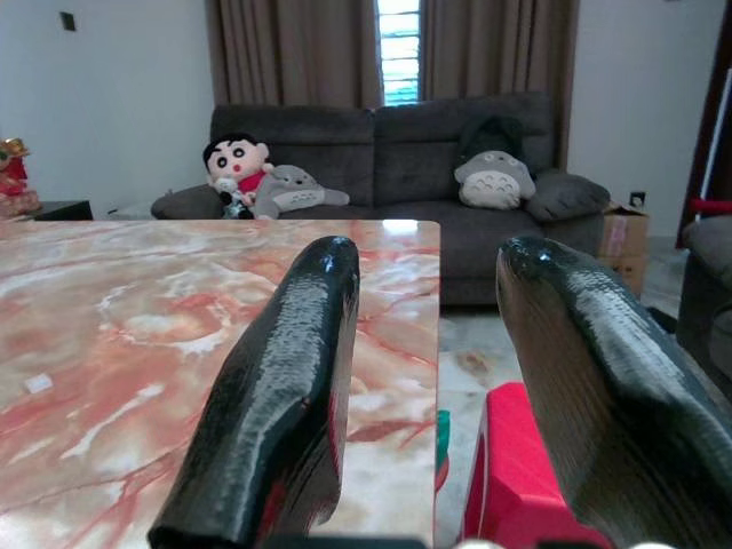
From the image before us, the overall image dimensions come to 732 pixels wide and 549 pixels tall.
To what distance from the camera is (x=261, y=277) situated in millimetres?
532

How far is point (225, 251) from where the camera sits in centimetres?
63.6

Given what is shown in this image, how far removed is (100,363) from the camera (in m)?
0.368

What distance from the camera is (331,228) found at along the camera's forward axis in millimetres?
722

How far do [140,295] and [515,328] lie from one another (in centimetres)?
49.2

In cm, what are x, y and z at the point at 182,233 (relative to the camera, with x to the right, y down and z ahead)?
(-29.5, -5.5, 73.7)

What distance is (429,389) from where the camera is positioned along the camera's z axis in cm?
32.0

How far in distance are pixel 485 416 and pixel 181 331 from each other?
528 mm

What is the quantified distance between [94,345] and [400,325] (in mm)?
265

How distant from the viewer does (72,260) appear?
0.636 metres

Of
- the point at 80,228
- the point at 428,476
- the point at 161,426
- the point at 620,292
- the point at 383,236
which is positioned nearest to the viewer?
the point at 620,292

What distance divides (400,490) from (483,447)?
0.538 meters

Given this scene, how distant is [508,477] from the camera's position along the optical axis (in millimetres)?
624

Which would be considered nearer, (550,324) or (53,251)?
(550,324)

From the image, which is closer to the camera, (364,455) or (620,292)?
(620,292)

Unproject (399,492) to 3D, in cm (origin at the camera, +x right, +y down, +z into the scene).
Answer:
(1.7, 11.6, 23.8)

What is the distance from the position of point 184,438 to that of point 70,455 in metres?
0.065

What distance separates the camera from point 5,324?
0.448 metres

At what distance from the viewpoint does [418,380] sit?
33.1 cm

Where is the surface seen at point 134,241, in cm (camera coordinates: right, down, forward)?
(-35.9, -4.1, 70.9)

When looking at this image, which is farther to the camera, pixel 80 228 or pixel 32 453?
pixel 80 228

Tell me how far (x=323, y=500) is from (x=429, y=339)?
32.5cm

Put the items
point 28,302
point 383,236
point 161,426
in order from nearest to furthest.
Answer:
point 161,426 < point 28,302 < point 383,236
